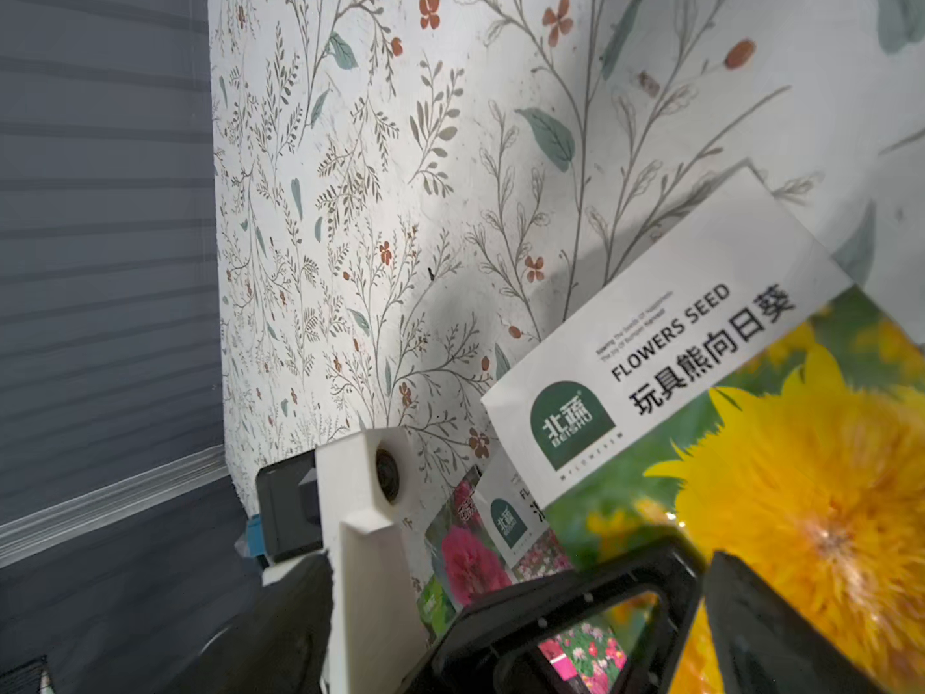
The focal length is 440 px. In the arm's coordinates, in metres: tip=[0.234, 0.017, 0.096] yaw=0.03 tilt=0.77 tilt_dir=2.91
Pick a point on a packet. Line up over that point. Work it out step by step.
Packet: pixel (833, 521)
Where the gripper would land: (700, 427)
Error right in the picture ≈ 0.044 m
Error up in the picture ≈ -0.006 m
Picture right, in the arm's axes = (cos(yaw), sin(yaw)) = (cos(0.03), sin(0.03)) = (1.000, 0.030)
Picture up, in the arm's axes = (-sin(yaw), cos(yaw)) = (-0.030, 1.000)
Move = error right · picture right + error up · picture up = 0.044 · (1.000, 0.030) + (-0.006) · (-0.030, 1.000) = (0.044, -0.005) m
Target = tip + move = (0.234, 0.017) + (0.044, -0.005) = (0.278, 0.012) m
Distance to move = √(0.044² + (-0.005)²) = 0.044 m
Lined up already (within 0.02 m)? 0.044 ≥ 0.02, so no
